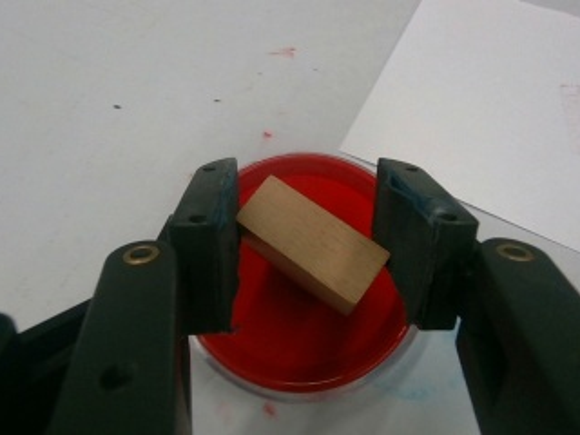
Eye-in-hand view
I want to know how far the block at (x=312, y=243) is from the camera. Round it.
Somewhere near 0.09 meters.
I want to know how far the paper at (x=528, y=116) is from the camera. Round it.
Somewhere near 0.15 meters.
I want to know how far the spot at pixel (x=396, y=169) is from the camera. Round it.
Somewhere near 0.10 meters.
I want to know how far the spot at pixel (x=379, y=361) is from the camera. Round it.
Somewhere near 0.11 meters.
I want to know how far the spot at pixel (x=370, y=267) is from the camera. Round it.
Somewhere near 0.09 meters.
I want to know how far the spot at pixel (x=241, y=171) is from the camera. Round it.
Somewhere near 0.13 meters.
